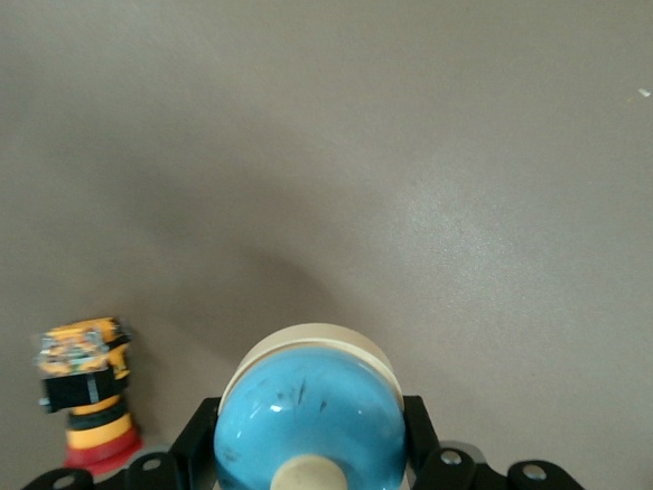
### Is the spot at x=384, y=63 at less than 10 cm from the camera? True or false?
false

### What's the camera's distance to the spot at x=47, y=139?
About 23.7 cm.

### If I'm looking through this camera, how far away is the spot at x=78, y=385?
21.9 cm or so.

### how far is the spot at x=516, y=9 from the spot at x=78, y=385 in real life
My estimate is 29.5 cm.

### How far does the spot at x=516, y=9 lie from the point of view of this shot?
Around 22.3 cm.

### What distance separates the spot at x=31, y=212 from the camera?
24.1 cm, roughly.

